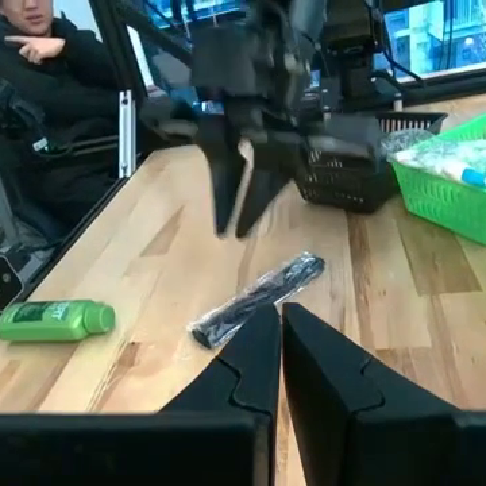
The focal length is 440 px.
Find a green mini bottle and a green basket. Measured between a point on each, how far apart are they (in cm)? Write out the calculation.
Green mini bottle: pixel (68, 319), depth ≈ 34.9 cm
Green basket: pixel (485, 215), depth ≈ 33.1 cm
Offset across the image ≈ 33.2 cm
Depth offset = 34.9 − 33.1 = 1.8 cm
Straight-line distance = √(offset across the image² + depth offset²) = √(33.2² + 1.8²) = 33.2 cm
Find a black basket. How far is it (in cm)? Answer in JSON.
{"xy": [350, 186], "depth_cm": 42.5}
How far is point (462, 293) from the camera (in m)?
0.31
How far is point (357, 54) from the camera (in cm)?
65.7
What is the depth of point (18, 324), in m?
0.36
